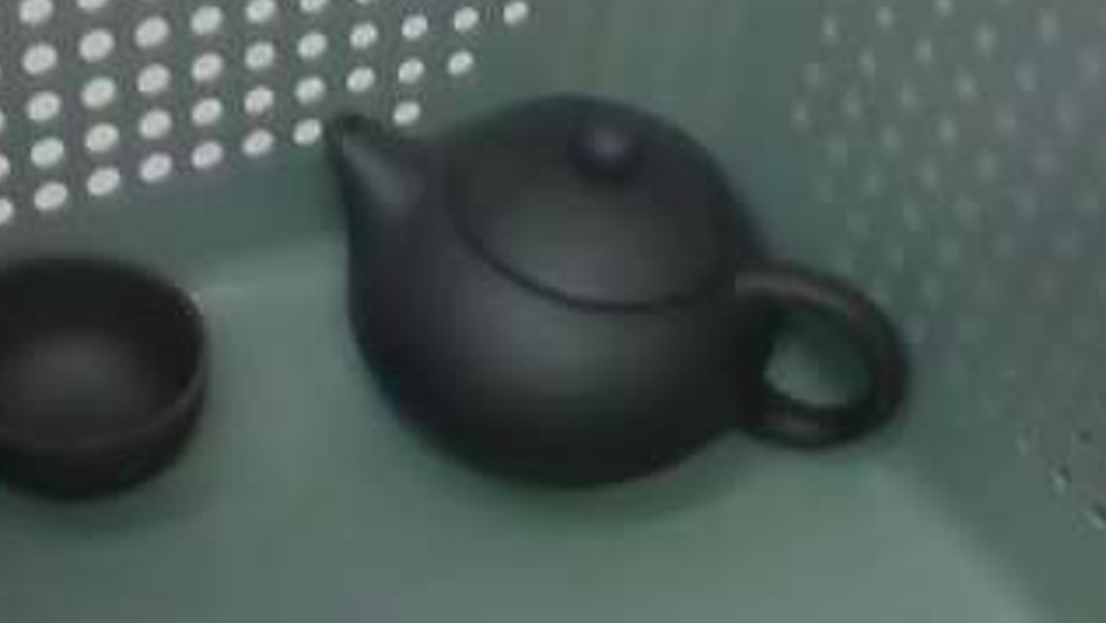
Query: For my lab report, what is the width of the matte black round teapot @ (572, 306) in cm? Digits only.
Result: 8.7
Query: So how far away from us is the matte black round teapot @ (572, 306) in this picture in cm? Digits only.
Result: 37.6
